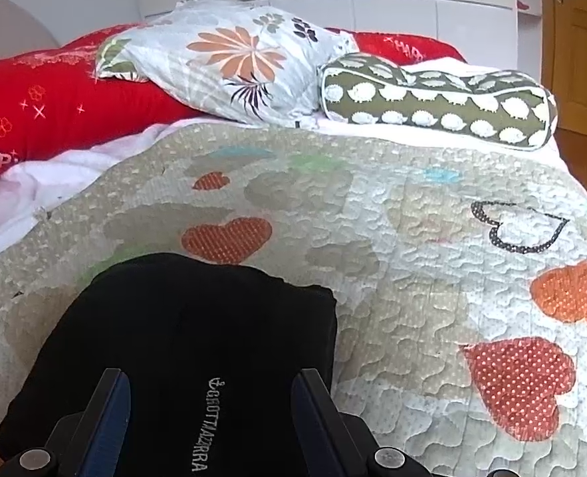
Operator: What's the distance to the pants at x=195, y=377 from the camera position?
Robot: 226 mm.
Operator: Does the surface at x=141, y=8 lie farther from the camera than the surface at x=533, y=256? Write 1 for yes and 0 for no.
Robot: 1
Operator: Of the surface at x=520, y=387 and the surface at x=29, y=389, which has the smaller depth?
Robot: The surface at x=29, y=389.
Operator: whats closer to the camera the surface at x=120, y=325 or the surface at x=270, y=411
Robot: The surface at x=270, y=411.
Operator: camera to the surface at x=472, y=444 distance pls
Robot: 215 mm.
